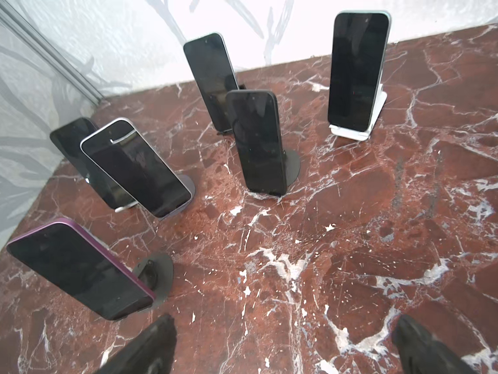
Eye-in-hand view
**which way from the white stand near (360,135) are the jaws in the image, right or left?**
left

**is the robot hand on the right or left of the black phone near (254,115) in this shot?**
right

